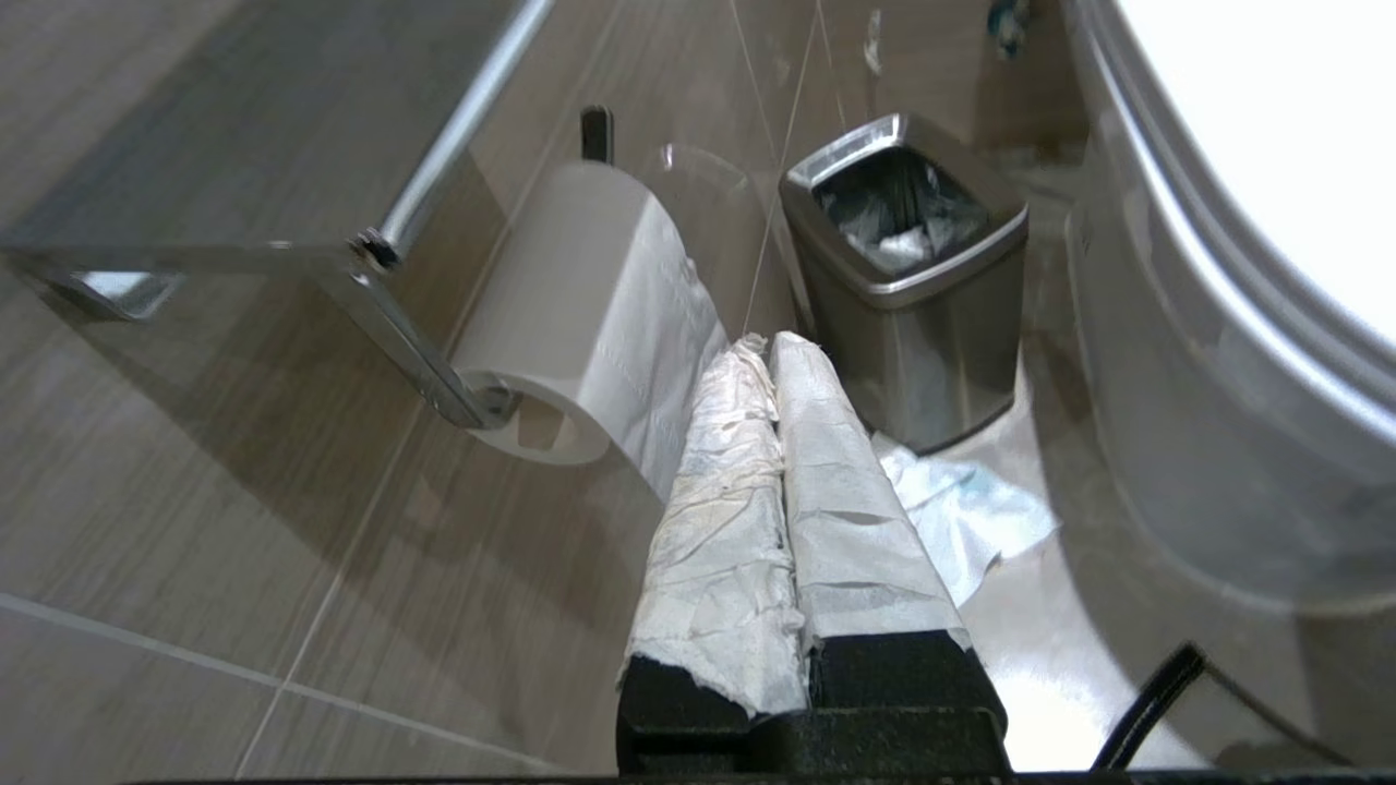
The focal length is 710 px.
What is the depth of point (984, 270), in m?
0.644
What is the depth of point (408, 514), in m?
0.288
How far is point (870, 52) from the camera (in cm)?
107.3
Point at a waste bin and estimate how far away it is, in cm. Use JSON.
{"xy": [906, 274], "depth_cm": 64.1}
